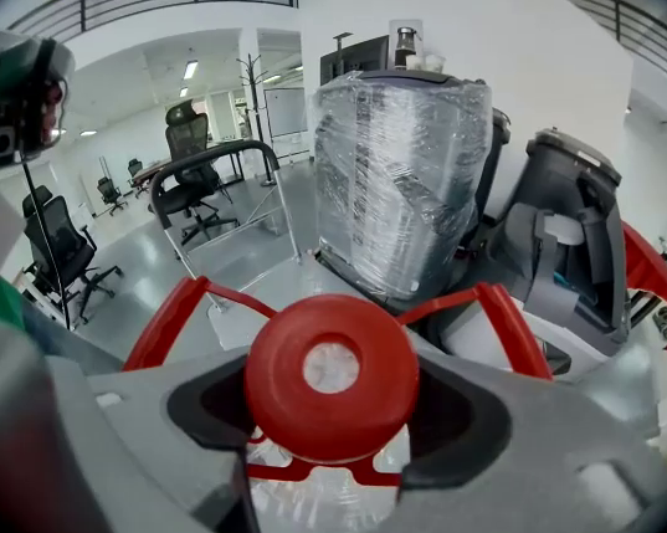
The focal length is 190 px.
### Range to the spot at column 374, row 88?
Estimated at 40.6 centimeters.

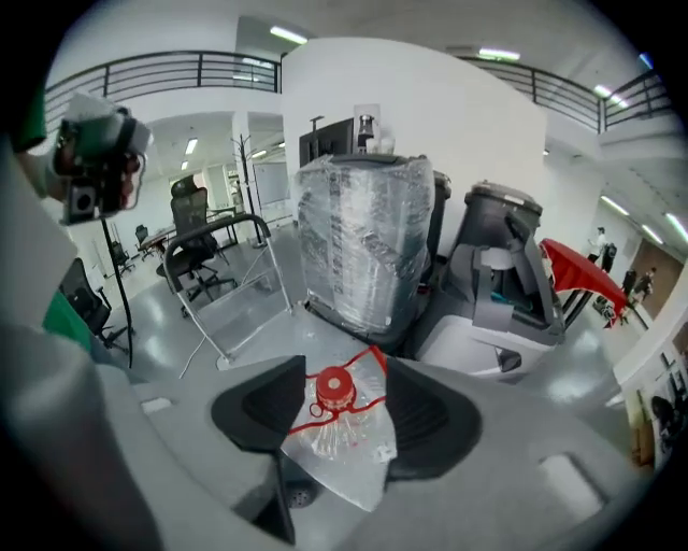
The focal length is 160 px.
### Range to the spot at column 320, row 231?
Estimated at 75.5 centimeters.

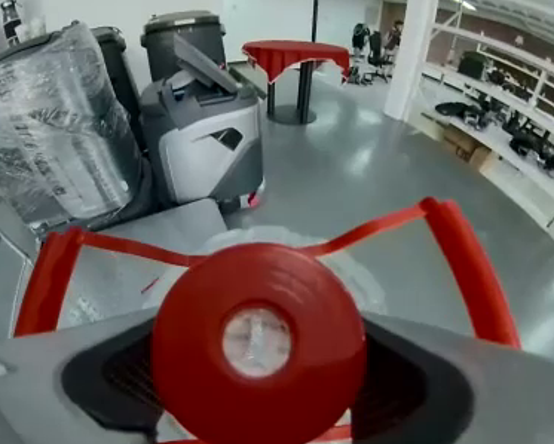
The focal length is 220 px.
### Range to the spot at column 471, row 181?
Estimated at 166.9 centimeters.

